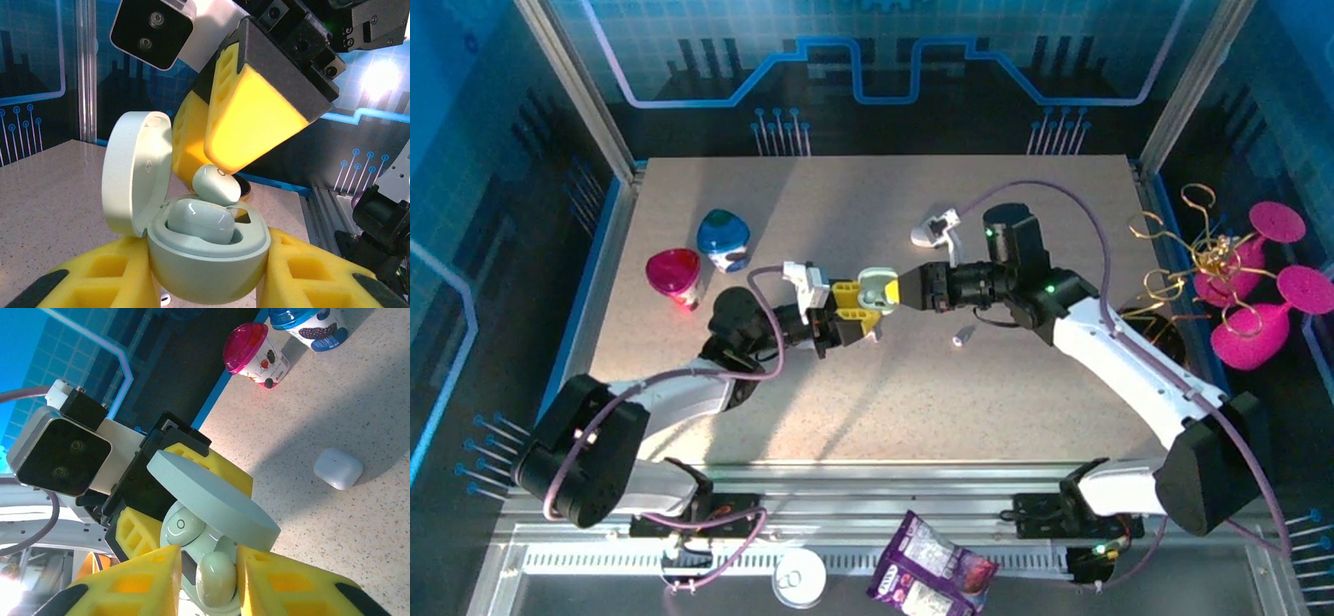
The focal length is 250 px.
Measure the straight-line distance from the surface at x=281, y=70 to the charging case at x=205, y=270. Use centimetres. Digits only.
8.4

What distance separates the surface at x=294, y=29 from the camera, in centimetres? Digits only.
13.1

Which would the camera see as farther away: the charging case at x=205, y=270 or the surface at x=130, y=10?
surface at x=130, y=10

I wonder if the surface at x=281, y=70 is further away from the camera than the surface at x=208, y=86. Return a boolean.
false

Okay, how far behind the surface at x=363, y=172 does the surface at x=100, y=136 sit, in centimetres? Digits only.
16.4

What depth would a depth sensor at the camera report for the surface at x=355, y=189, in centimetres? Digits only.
69.8

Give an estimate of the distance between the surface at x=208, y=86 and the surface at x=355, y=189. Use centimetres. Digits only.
70.3

